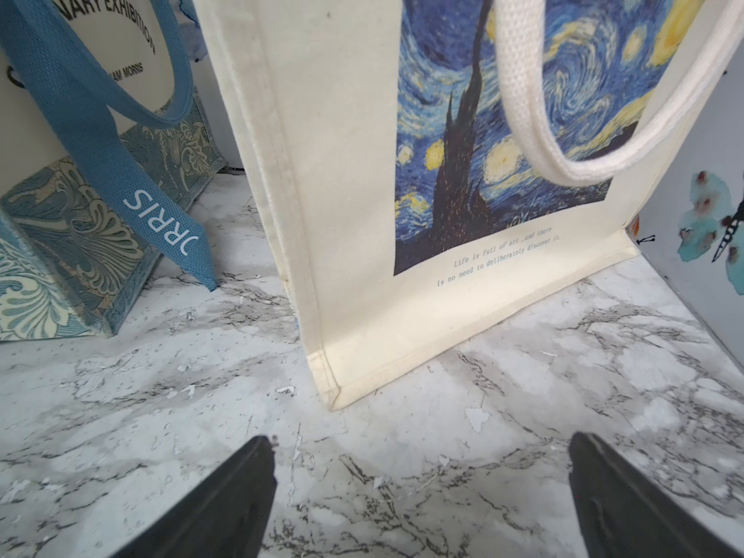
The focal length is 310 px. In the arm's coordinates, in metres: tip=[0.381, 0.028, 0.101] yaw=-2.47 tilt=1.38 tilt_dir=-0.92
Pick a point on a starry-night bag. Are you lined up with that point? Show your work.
Starry-night bag: at (352, 192)
Going straight down, the gripper lands at: (401, 554)
Gap right in the picture ≈ -0.032 m
Gap up in the picture ≈ 0.090 m
Picture right, in the arm's axes = (cos(yaw), sin(yaw)) = (cos(-2.47), sin(-2.47)) = (-0.783, -0.622)
Picture up, in the arm's axes = (-sin(yaw), cos(yaw)) = (0.622, -0.783)
Move = gap right × picture right + gap up × picture up = -0.032 × (-0.783, -0.622) + 0.090 × (0.622, -0.783) = (0.081, -0.051) m
New position = tip + move = (0.381, 0.028) + (0.081, -0.051) = (0.462, -0.023) m
Distance to move = √(0.081² + (-0.051)²) = 0.096 m
Lined up (within 0.02 m)? 0.096 ≥ 0.02, so no
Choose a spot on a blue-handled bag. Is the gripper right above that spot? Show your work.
Blue-handled bag: at (76, 217)
Going straight down, the gripper lands at: (401, 554)
Gap right in the picture ≈ -0.252 m
Gap up in the picture ≈ 0.162 m
Picture right, in the arm's axes = (cos(yaw), sin(yaw)) = (cos(-2.47), sin(-2.47)) = (-0.783, -0.622)
Picture up, in the arm's axes = (-sin(yaw), cos(yaw)) = (0.622, -0.783)
Move = gap right × picture right + gap up × picture up = -0.252 × (-0.783, -0.622) + 0.162 × (0.622, -0.783) = (0.298, 0.030) m
New position = tip + move = (0.381, 0.028) + (0.298, 0.030) = (0.679, 0.058) m
Distance to move = √(0.298² + 0.030²) = 0.300 m
Lined up (within 0.02 m)? 0.300 ≥ 0.02, so no
